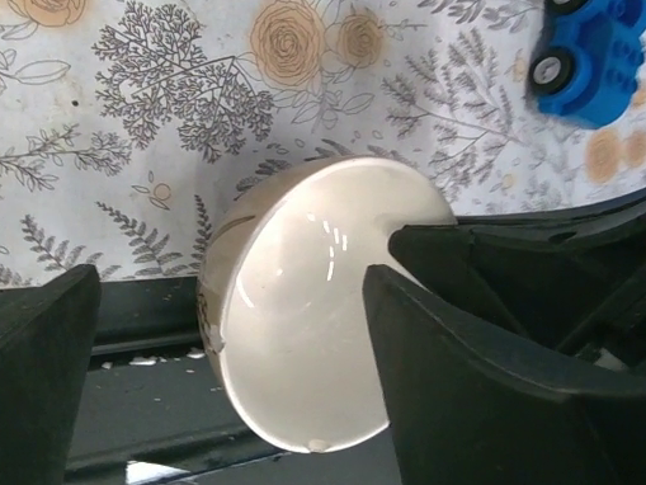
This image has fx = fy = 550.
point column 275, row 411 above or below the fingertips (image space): Below.
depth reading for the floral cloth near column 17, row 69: 20.4 cm.
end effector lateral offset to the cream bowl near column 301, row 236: 3.0 cm to the right.
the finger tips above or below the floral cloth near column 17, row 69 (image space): Below.
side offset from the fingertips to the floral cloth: 8.3 cm to the left.
